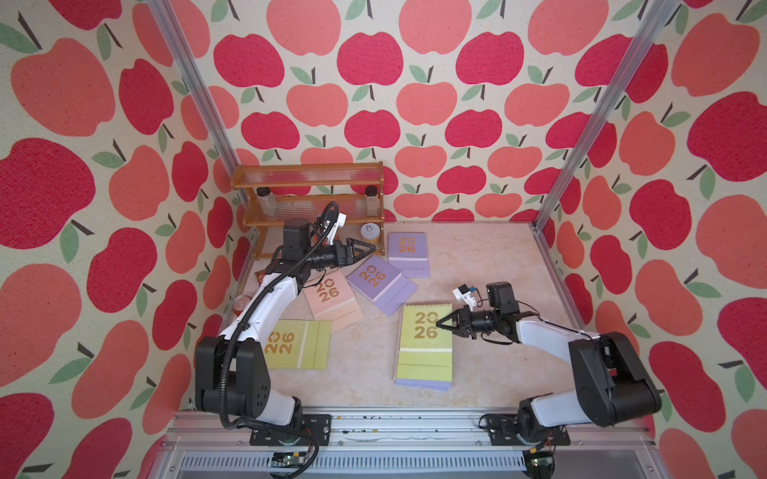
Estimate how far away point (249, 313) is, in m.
0.499
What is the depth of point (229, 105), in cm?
89.5
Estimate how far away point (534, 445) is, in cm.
73.0
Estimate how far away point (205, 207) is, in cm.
89.9
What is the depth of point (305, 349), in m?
0.882
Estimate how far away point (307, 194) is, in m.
1.164
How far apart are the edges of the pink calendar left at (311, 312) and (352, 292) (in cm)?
15.0
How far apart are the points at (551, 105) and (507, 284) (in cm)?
60.1
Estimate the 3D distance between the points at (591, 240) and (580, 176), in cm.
23.4
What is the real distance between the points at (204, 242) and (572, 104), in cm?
121.4
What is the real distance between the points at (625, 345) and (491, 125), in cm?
74.6
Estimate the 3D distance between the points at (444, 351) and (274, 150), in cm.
85.6
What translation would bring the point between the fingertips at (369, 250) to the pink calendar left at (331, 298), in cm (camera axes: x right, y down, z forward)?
-13.9, 16.2, 21.2
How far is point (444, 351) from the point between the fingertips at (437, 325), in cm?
8.0
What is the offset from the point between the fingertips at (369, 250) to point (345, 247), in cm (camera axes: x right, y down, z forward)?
-5.3, -0.8, -8.1
